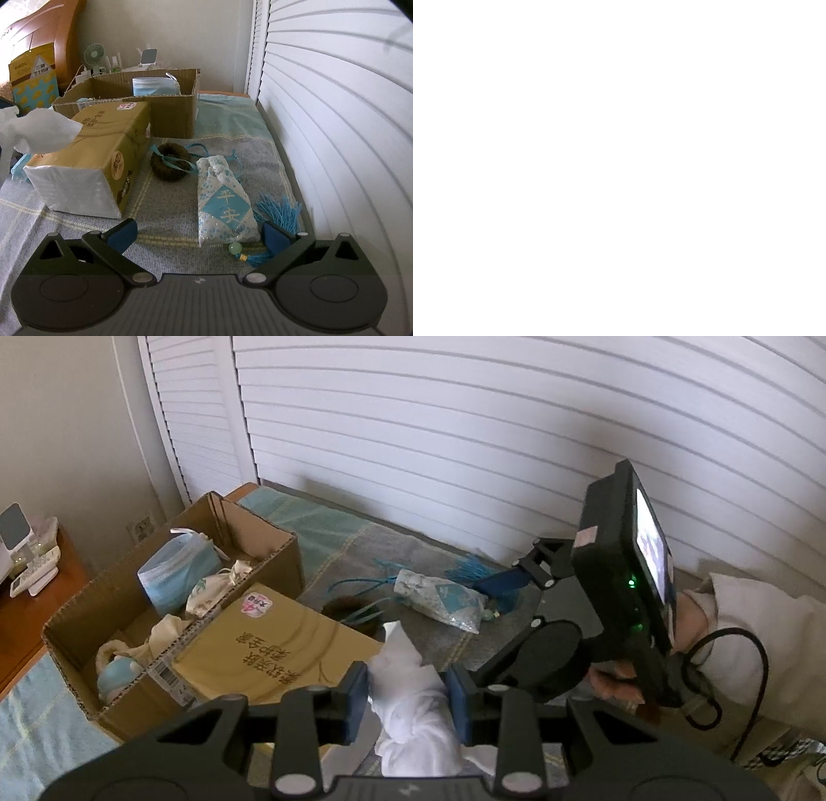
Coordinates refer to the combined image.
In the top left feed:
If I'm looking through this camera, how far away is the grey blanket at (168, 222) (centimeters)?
roughly 15.6 cm
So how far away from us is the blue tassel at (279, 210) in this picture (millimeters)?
roughly 164 mm
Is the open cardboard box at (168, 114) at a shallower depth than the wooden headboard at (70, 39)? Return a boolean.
true
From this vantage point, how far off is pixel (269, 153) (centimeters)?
roughly 22.5 cm
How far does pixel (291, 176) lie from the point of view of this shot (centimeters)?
roughly 22.2 cm
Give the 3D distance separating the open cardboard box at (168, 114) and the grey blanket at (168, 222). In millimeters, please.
roughly 140 mm
